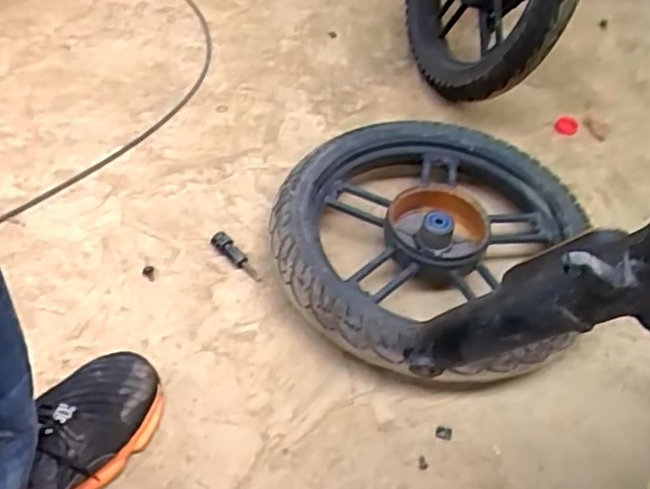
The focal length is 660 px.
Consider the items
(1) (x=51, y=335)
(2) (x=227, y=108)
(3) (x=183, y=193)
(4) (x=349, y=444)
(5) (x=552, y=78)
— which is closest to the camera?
(4) (x=349, y=444)

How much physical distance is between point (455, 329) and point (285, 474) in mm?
325

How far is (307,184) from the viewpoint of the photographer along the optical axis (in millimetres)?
790

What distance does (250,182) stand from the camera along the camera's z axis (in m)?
0.899

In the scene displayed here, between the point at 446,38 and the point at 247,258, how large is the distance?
57.0 cm

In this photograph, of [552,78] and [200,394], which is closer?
[200,394]

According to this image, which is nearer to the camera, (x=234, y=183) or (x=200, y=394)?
(x=200, y=394)

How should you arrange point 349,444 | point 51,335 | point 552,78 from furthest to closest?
1. point 552,78
2. point 51,335
3. point 349,444

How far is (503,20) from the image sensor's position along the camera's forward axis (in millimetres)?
988

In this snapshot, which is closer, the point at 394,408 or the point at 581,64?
the point at 394,408

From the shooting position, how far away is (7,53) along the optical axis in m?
1.077

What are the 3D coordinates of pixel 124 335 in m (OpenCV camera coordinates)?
(-0.221, 0.100, 0.724)

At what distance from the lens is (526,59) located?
0.862 m

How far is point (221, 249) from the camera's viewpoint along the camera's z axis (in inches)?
31.40

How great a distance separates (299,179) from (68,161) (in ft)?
1.152

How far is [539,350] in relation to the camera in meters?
0.659

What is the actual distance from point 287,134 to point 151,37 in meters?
0.365

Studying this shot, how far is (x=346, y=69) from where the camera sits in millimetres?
1105

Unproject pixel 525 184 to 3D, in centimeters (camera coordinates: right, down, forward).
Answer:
(26.4, -7.8, 86.5)

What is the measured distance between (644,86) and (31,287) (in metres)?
1.030

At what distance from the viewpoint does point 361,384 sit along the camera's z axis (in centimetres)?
69.4

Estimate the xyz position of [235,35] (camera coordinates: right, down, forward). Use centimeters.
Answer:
(-15.6, -36.3, 114.6)

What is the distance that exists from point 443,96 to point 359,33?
245 millimetres
